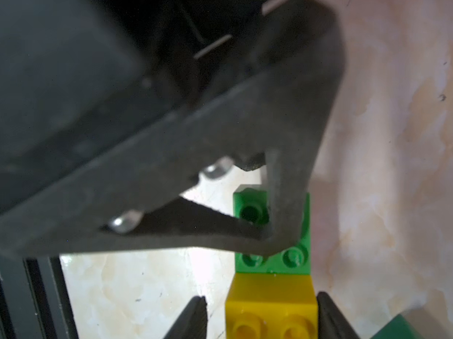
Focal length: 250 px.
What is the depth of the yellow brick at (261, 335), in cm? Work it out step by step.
True size ≈ 3.0 cm
Endpoints: (226, 335), (316, 335)
Size in the image = 316 - 226 = 90 px
Distance from the camera = focal length × true size / size in the image = 250 × 3.0 / 90 = 8.3 cm
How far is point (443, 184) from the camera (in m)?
0.129
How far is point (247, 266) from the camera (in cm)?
9.7
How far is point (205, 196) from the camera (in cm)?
13.9
